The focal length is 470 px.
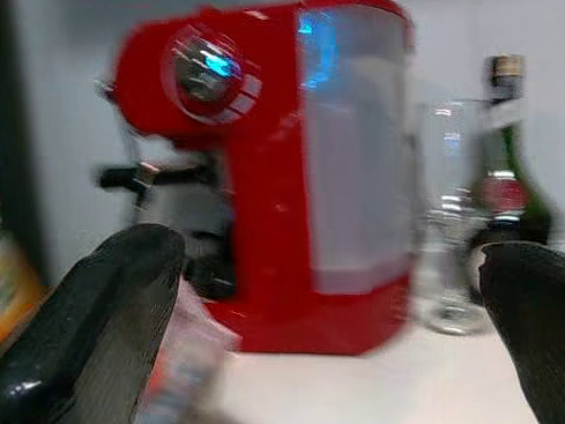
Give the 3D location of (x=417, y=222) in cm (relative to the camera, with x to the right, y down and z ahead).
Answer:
(12.7, 1.0, 43.2)

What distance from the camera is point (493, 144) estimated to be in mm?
433

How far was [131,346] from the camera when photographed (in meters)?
0.075

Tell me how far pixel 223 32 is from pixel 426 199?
239 mm

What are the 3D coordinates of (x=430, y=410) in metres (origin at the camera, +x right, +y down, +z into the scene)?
(0.092, 0.124, 0.285)

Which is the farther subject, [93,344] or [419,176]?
[419,176]

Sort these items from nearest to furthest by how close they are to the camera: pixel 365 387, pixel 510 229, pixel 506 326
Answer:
pixel 506 326 < pixel 365 387 < pixel 510 229

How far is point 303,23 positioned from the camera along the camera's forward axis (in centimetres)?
34.3

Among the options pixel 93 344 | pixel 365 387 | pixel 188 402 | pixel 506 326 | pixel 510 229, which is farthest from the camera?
pixel 510 229

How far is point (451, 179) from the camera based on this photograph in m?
0.439

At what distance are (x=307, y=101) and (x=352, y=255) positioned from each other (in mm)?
125

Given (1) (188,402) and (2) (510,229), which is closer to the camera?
(1) (188,402)

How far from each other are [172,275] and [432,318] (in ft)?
1.178

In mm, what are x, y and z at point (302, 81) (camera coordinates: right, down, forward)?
(15, -99, 350)

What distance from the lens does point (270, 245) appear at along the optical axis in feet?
1.229

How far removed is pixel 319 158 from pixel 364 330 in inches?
5.57

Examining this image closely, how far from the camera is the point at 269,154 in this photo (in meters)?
0.364

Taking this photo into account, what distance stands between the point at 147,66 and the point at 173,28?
0.038 meters

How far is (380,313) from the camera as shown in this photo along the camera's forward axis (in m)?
0.374

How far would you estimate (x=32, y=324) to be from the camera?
6.3 cm

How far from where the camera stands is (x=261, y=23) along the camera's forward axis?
349mm

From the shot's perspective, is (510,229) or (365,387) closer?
(365,387)

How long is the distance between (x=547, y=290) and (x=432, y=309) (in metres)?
0.366
